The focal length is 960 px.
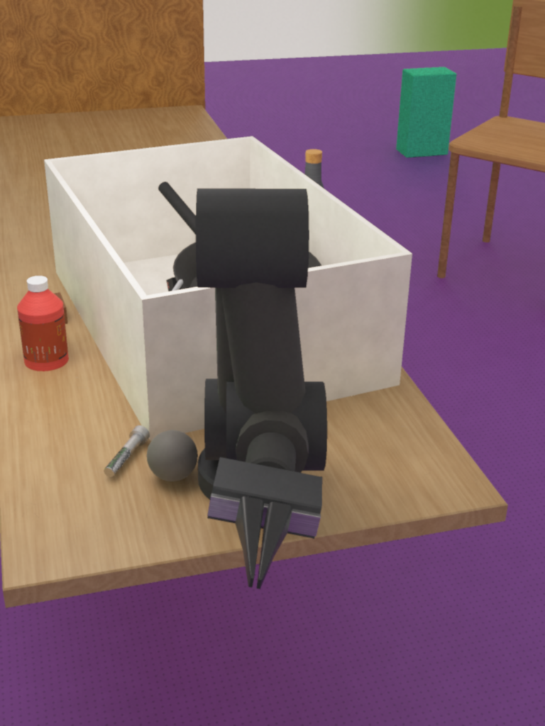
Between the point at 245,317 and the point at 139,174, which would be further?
the point at 139,174

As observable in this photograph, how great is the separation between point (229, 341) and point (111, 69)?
1917mm

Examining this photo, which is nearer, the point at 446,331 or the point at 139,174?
the point at 139,174

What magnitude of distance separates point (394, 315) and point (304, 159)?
3.011 m

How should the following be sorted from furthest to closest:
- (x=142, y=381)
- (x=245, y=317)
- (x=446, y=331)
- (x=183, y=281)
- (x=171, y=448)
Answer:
(x=446, y=331) → (x=183, y=281) → (x=142, y=381) → (x=171, y=448) → (x=245, y=317)

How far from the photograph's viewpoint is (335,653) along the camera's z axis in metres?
1.800

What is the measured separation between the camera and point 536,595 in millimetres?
1942

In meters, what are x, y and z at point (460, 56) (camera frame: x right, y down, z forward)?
(1.201, -1.965, 6.154)

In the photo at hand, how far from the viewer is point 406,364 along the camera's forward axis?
8.978ft

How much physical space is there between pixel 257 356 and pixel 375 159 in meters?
3.456

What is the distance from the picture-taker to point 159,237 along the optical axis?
1859mm

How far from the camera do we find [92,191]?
1762mm

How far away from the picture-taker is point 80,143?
2.507 m

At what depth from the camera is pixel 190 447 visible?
1.239 m

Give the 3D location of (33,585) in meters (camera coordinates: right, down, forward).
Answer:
(-0.272, 0.253, 1.095)

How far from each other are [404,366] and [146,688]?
1.303 metres

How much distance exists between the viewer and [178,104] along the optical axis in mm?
2827
